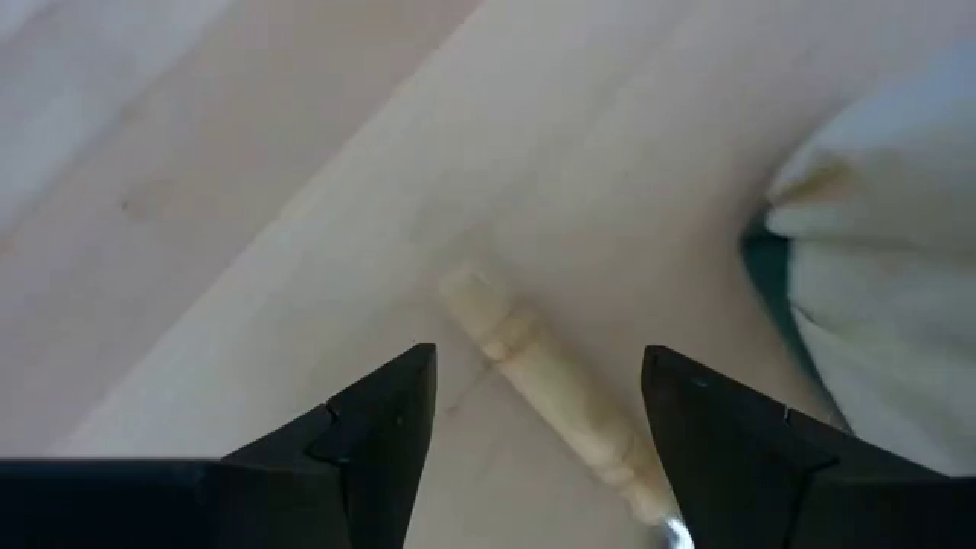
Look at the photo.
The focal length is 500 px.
Tell me how far the end effector's fingertips are from the wooden tool handle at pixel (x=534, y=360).
a) 32 millimeters
b) 44 millimeters
Answer:
a) 32 millimeters
